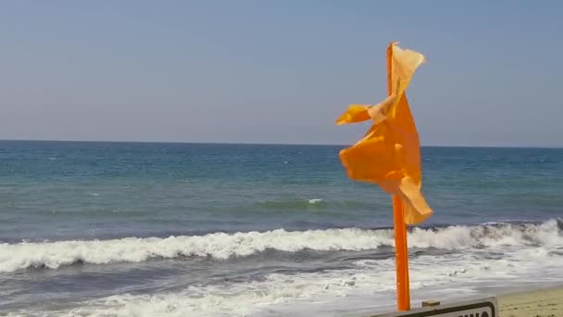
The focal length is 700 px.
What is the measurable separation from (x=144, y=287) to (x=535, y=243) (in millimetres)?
11973

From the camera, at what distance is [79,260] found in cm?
1517

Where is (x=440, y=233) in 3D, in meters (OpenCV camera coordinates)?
(4.46, 2.09, 19.66)

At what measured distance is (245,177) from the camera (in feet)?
157

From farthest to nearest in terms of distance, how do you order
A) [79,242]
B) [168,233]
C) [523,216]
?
[523,216]
[168,233]
[79,242]

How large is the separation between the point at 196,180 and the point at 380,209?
1816 cm

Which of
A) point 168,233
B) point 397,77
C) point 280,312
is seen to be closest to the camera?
point 397,77

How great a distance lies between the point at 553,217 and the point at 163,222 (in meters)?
14.7

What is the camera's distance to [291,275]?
43.1 feet

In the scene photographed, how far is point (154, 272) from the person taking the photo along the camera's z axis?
45.8 feet

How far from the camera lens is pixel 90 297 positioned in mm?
11266

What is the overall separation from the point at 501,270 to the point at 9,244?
38.7 ft

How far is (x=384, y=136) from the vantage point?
3.40 m

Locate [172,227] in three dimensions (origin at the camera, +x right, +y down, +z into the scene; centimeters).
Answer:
(-340, 216, 2189)

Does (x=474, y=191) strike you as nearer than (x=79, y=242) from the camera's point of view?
No

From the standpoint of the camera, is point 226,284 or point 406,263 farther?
point 226,284

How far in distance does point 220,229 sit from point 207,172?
102 ft

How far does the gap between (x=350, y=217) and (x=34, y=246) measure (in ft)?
40.4

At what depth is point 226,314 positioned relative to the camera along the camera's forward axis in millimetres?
9719

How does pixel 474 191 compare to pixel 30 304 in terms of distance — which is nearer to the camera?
pixel 30 304

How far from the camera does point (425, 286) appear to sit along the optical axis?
11633 mm

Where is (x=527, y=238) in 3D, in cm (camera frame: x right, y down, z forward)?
(712, 232, 2028)

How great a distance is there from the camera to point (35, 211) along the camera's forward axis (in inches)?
989
